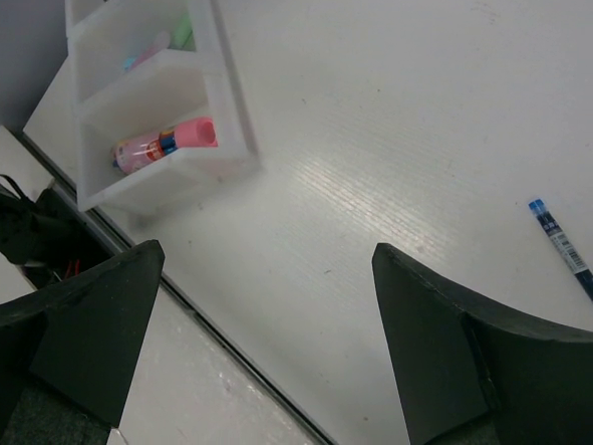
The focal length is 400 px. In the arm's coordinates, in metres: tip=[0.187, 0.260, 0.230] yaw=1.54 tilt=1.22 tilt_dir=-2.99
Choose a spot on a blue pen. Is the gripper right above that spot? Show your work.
Blue pen: at (551, 228)
Where the gripper would land: (388, 292)
Gap right in the image ≈ 0.122 m
Gap up in the image ≈ 0.042 m
Image right, in the arm's axes = (cos(yaw), sin(yaw)) = (cos(1.54), sin(1.54)) = (0.031, 1.000)
Image up, in the arm's axes = (-sin(yaw), cos(yaw)) = (-1.000, 0.031)
Move = gap right · image right + gap up · image up = 0.122 · (0.031, 1.000) + 0.042 · (-1.000, 0.031) = (-0.038, 0.123) m
New position = tip + move = (0.187, 0.260) + (-0.038, 0.123) = (0.149, 0.383) m
Distance to move = √((-0.038)² + 0.123²) = 0.129 m
Lined up (within 0.02 m)? 0.129 ≥ 0.02, so no
